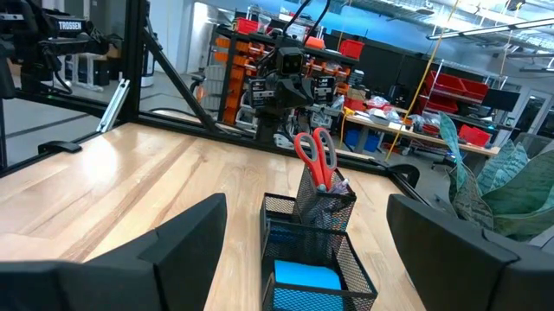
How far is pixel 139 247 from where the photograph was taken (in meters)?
0.06

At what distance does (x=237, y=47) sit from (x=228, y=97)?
17.55 inches

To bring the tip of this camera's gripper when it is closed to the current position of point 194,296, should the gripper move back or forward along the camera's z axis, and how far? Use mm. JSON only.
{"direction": "back", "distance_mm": 32}

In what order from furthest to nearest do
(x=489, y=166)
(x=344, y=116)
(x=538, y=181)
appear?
(x=344, y=116), (x=489, y=166), (x=538, y=181)

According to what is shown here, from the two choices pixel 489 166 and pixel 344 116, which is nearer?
pixel 489 166

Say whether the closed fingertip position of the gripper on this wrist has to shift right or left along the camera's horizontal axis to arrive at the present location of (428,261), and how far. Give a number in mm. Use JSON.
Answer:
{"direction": "right", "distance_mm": 33}

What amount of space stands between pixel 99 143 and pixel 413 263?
2.047 feet

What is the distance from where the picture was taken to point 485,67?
453.7cm

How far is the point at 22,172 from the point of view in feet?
1.34

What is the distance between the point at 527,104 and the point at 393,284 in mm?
5588

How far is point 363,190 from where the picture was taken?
2.135ft

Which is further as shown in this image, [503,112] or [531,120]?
[531,120]

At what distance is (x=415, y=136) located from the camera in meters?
2.27

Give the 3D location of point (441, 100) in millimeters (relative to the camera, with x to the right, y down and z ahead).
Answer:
(2187, -752, 3704)

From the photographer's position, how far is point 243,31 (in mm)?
2398

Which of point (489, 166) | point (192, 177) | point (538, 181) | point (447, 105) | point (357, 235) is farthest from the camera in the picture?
point (447, 105)

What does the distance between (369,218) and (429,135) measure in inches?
87.38

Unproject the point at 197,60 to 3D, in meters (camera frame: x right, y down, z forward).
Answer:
(-1.391, -1.678, 4.816)

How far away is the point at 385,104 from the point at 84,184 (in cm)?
265.6

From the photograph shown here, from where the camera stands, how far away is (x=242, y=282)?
12.59 inches

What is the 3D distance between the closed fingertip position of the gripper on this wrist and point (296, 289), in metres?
0.18

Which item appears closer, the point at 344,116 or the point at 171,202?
the point at 171,202

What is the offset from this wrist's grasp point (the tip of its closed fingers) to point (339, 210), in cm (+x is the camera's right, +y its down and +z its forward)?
(6.6, 4.9, 24.0)

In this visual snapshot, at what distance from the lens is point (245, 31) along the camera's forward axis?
7.865 feet

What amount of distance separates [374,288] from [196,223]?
10.17 inches

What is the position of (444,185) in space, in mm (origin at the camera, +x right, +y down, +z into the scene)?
(2166, 372, 3613)

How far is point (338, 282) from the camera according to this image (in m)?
0.32
